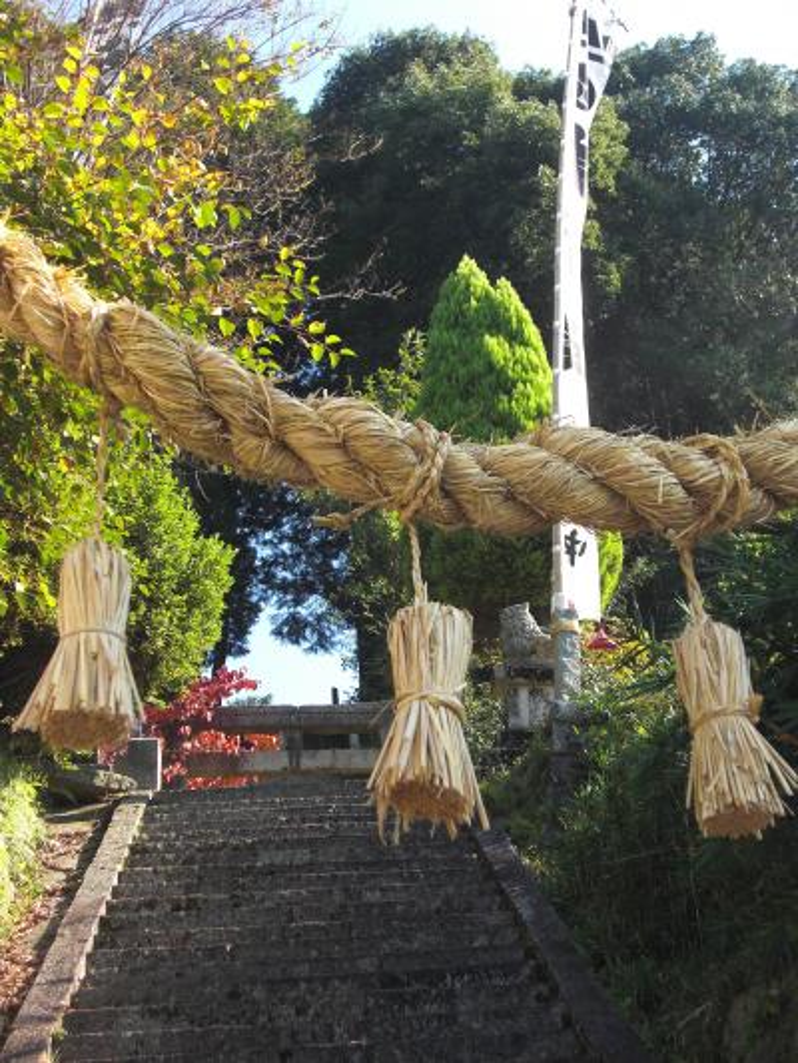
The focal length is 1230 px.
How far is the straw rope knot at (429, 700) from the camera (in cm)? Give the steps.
Endpoints: (394, 699), (464, 708)
True size ≈ 7.4 cm
Apparent size = √((464 - 394)² + (708 - 699)²) = 71 px
Distance from the camera = focal length · true size / apparent size = 1230 · 7.4 / 71 = 128.2 cm
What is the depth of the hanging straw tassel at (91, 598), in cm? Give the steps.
Endpoints: (106, 402), (15, 732)
True size ≈ 36.4 cm
Apparent size = √((106 - 15)² + (732 - 402)²) = 342 px
Distance from the camera = focal length · true size / apparent size = 1230 · 36.4 / 342 = 130.9 cm
